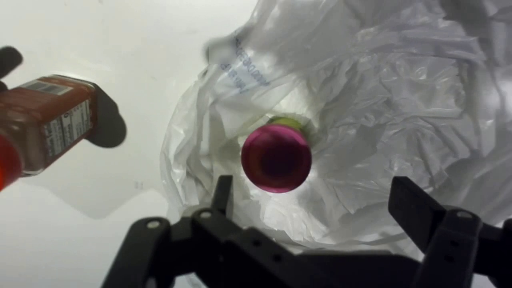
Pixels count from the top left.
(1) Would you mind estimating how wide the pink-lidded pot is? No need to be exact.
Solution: 50 millimetres
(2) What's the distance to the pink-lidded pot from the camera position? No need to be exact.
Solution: 208 millimetres
